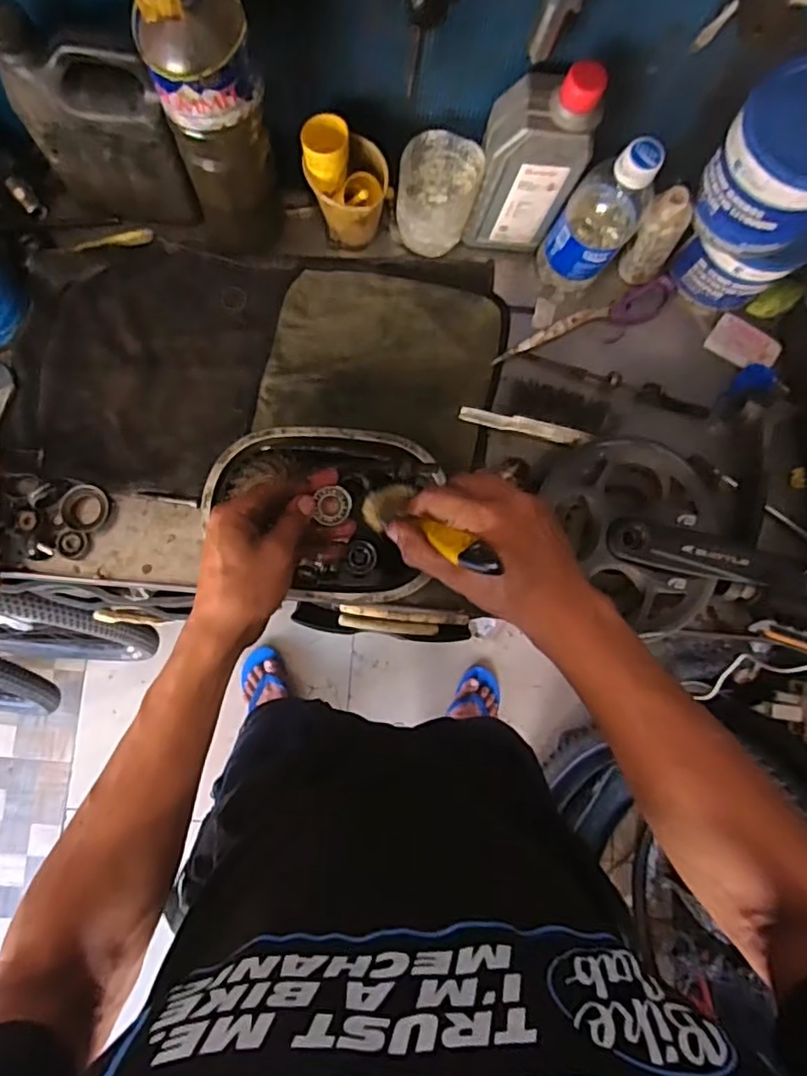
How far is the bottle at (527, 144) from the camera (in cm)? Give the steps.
Edges: (575, 62), (528, 251)
Actual size ~ 17.0 cm
Size in pixels = sqrt((575 - 528)**2 + (251 - 62)**2) = 195 px
Focal length ~ 620 px
Distance from the camera = focal length * actual size / size in pixels = 620 * 17.0 / 195 = 54.1 cm
